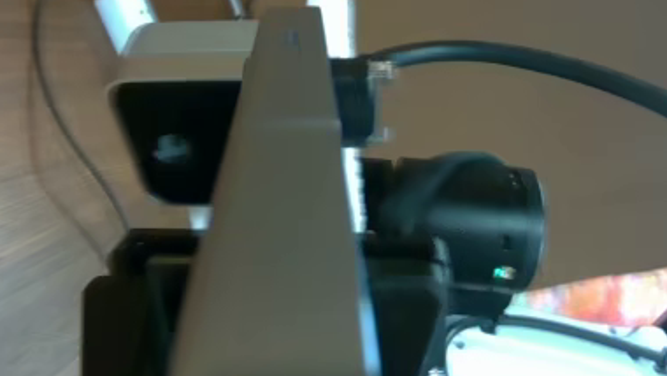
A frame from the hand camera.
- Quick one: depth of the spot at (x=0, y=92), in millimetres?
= 385
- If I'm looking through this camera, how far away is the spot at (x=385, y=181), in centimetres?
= 24.5
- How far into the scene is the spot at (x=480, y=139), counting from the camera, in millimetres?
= 878
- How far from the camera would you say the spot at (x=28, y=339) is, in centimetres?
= 35.6
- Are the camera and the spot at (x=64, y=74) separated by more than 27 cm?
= Yes
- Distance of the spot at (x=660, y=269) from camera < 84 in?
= Yes
